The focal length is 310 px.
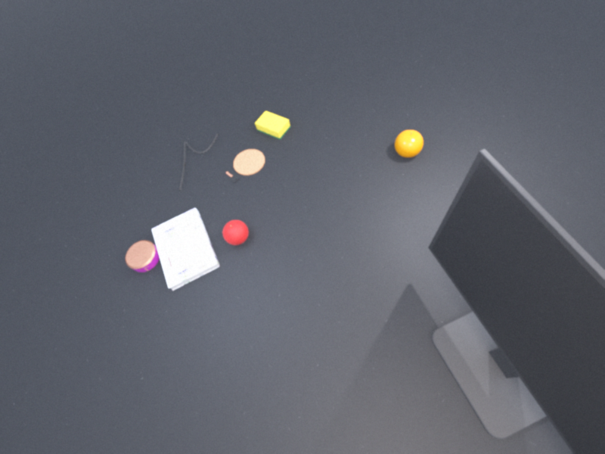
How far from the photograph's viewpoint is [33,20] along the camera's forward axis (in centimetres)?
167.7

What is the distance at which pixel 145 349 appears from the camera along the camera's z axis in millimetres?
772

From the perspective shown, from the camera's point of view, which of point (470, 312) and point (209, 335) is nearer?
point (470, 312)

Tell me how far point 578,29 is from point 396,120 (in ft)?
2.424

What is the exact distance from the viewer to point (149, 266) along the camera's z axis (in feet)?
2.817

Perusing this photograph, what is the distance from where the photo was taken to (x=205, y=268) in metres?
0.830

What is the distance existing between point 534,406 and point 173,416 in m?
0.742

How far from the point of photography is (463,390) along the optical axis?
2.085 feet

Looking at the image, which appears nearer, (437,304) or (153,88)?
(437,304)

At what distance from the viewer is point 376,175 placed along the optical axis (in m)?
0.918

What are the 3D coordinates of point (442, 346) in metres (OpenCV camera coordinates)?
(0.303, 0.257, 0.678)

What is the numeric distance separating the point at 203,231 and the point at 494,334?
73.0cm

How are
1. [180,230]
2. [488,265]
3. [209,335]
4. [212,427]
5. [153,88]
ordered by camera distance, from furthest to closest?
[153,88] → [180,230] → [209,335] → [212,427] → [488,265]

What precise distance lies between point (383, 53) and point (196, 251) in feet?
3.193

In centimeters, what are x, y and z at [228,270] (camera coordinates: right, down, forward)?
(-19.7, 11.6, 84.1)

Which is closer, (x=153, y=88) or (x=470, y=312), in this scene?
(x=470, y=312)

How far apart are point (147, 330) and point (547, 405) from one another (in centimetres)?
84.6

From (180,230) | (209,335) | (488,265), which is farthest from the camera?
(180,230)

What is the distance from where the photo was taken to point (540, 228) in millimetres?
379

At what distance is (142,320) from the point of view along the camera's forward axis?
80.9cm

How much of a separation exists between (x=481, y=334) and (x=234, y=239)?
618mm

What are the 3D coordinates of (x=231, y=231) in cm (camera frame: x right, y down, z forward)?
(-18.7, 1.3, 82.5)

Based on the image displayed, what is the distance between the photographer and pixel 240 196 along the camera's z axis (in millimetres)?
950
